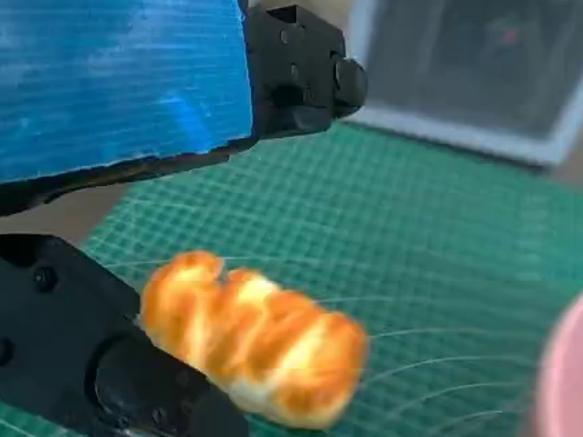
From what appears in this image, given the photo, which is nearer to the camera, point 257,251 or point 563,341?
point 563,341

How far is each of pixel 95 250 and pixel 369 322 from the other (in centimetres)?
16.9

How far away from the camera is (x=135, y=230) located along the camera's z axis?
0.34 meters

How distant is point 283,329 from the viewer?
242mm

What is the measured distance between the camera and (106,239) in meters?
0.33

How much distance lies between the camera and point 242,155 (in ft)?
1.29

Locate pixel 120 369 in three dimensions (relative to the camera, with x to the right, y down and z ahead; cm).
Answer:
(-2.9, 2.5, 8.8)

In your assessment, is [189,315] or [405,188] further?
[405,188]

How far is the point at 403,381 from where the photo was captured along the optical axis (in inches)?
10.84

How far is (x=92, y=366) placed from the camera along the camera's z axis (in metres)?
0.09

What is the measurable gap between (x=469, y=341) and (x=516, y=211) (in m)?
0.12

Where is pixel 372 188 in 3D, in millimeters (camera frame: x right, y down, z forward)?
(55, -20, 375)

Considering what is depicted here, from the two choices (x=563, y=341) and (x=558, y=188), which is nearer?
(x=563, y=341)

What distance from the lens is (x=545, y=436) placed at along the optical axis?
0.16 metres

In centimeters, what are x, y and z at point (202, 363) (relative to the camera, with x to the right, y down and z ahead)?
(-4.1, 6.7, 24.3)

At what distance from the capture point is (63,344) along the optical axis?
0.270 ft

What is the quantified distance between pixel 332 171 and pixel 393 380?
16.2cm

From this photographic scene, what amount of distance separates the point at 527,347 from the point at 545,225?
0.10 metres

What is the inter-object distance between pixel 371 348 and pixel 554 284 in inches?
4.92

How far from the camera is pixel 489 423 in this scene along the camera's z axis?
263 millimetres

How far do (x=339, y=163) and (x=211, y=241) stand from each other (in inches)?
4.56
